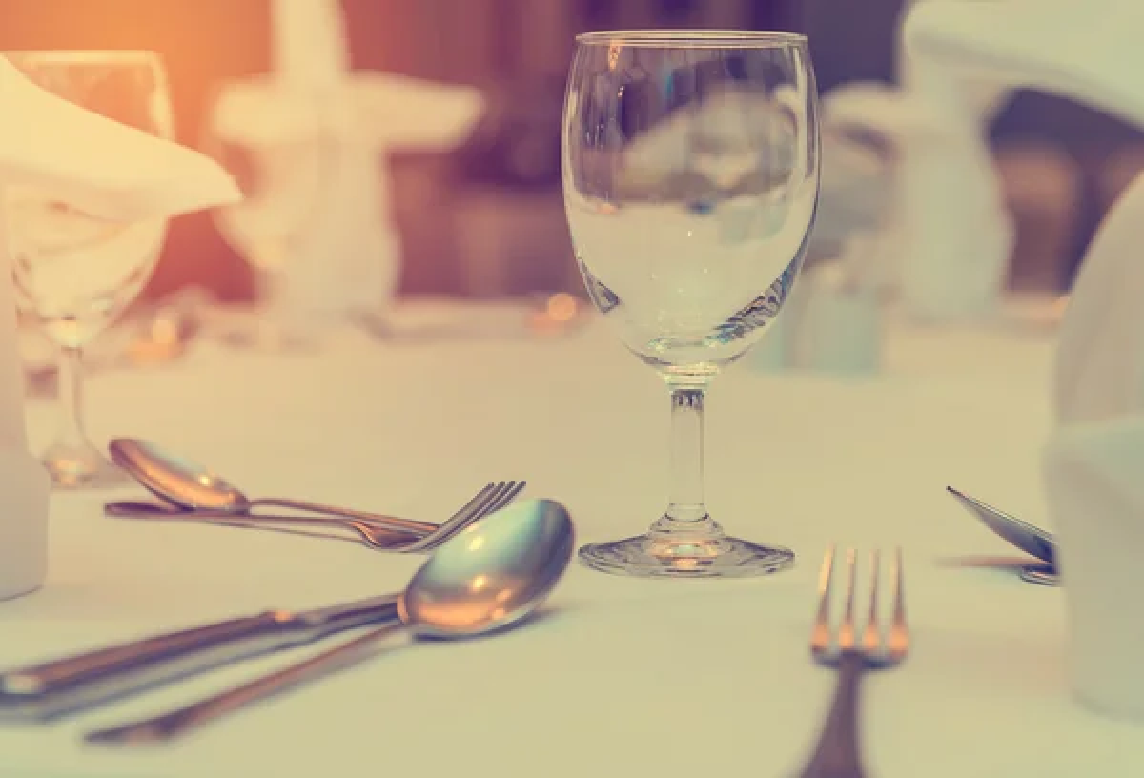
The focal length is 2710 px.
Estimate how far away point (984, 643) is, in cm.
73.1
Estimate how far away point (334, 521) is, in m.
0.857
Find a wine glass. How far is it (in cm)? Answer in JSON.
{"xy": [689, 233], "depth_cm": 79.1}
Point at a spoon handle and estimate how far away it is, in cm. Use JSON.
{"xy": [245, 693], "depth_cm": 67.1}
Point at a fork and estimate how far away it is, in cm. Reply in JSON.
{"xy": [357, 527], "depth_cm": 84.3}
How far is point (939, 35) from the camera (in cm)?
71.7
